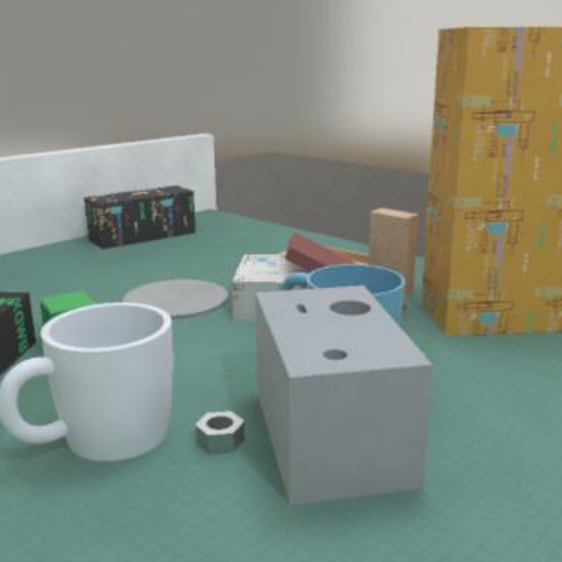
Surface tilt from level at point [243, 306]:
90°
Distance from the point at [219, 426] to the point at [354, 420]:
0.108 m
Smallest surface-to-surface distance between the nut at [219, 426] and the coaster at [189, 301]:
0.196 m
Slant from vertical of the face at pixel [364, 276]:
1°
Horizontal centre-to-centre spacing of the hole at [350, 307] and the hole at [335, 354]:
0.070 m
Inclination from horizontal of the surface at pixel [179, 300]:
0°
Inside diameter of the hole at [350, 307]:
0.026 m
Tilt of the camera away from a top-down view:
71°
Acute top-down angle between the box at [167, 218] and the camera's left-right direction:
36°
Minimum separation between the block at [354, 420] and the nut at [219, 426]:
0.016 m
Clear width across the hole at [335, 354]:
0.013 m
